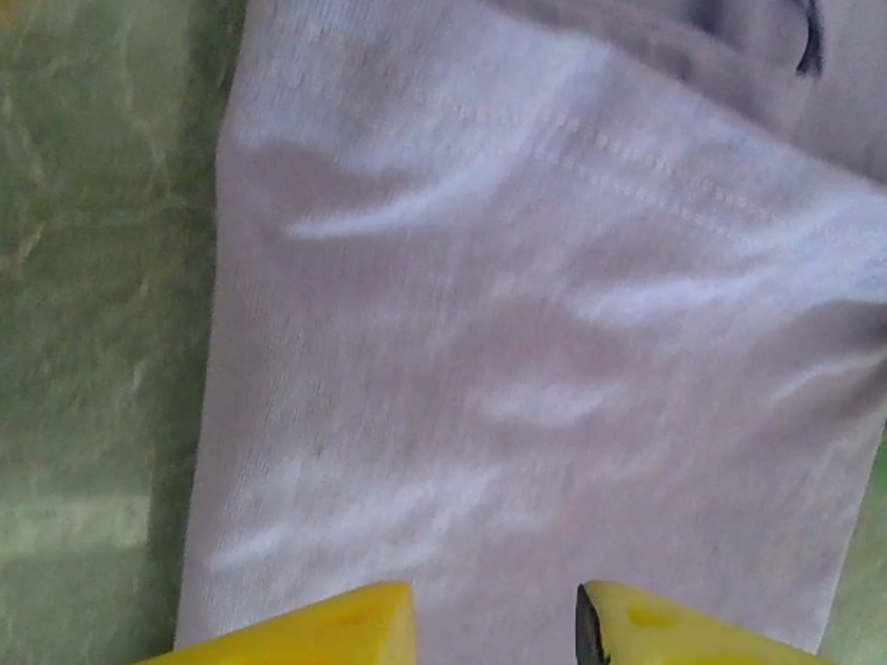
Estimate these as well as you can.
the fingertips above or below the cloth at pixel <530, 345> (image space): below
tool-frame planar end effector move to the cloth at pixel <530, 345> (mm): right by 7 / up by 16
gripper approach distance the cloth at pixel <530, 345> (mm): 55
